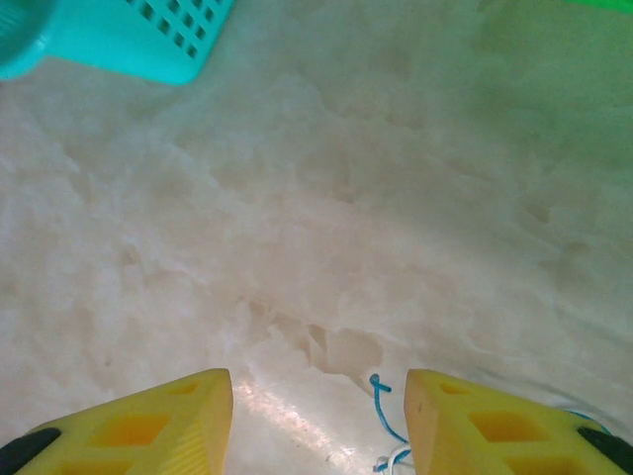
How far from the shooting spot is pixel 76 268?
25.8cm

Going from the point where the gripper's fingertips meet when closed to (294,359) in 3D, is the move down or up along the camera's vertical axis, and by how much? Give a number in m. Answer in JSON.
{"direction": "down", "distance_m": 0.026}

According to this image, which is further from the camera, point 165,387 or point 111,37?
point 111,37

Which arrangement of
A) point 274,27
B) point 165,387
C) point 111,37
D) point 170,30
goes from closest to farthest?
point 165,387
point 111,37
point 170,30
point 274,27

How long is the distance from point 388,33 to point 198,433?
0.195 m

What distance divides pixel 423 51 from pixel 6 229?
1.016 feet

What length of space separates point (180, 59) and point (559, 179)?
7.61 inches

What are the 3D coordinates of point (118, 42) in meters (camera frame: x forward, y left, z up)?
(0.162, 0.084, 0.084)

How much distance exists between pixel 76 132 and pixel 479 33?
0.844 ft

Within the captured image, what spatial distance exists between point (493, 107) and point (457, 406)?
0.148 m

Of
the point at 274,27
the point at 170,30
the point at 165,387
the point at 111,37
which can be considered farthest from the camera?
the point at 274,27

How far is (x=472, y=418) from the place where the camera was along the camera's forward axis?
2.72 inches

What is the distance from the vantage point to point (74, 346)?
25.5cm

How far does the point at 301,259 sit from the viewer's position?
203 millimetres

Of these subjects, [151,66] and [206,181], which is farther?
[206,181]

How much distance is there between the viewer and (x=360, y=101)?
19.7 centimetres

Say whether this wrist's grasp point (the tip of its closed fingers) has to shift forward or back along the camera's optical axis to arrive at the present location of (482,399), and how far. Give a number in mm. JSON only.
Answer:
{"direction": "back", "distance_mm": 19}

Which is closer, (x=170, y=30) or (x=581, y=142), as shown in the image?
(x=581, y=142)

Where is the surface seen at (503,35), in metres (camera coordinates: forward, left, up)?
(0.175, -0.085, 0.094)

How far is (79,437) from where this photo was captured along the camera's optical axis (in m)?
0.061

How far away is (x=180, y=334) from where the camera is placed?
22.6 centimetres

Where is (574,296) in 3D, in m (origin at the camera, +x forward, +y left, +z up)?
(0.160, -0.107, -0.023)

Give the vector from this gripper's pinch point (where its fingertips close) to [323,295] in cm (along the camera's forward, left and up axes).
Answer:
(10.4, -0.3, 0.8)

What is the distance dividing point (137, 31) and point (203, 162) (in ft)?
0.249

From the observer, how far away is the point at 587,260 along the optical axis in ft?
0.521

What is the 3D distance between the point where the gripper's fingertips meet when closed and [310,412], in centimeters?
11.5

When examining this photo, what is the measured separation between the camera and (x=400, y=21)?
0.629ft
